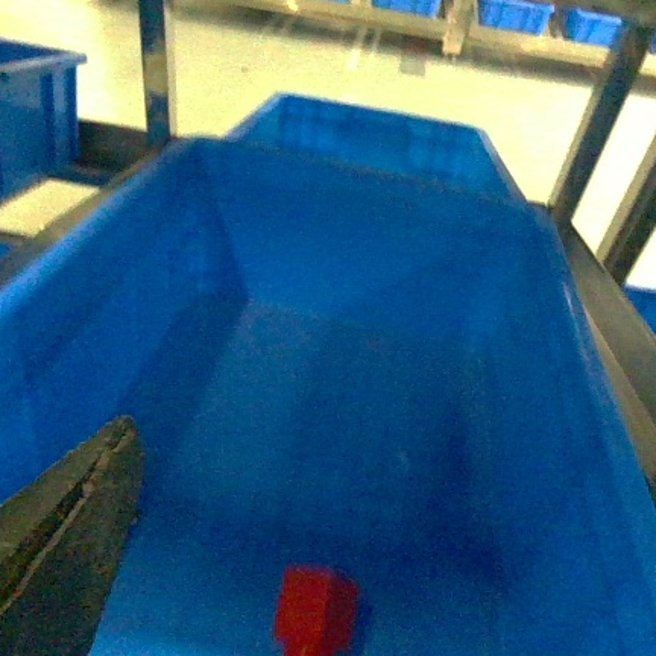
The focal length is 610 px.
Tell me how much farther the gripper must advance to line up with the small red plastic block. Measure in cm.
~12.4 cm.

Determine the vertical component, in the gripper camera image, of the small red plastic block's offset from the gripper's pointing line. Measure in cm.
Down by 22.6 cm.

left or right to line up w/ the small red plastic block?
Left.

